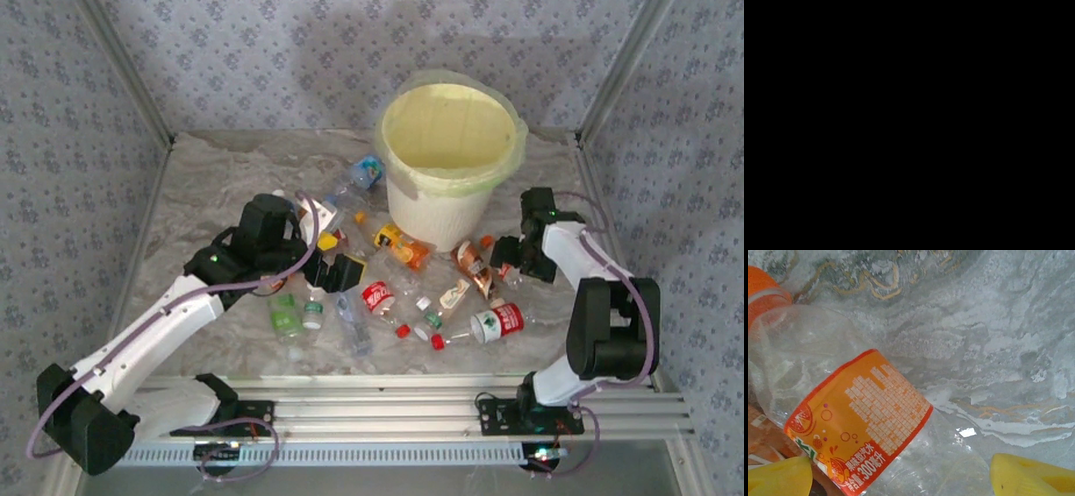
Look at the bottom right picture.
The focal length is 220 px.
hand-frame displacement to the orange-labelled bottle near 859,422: Left 2 centimetres / up 2 centimetres / back 0 centimetres.
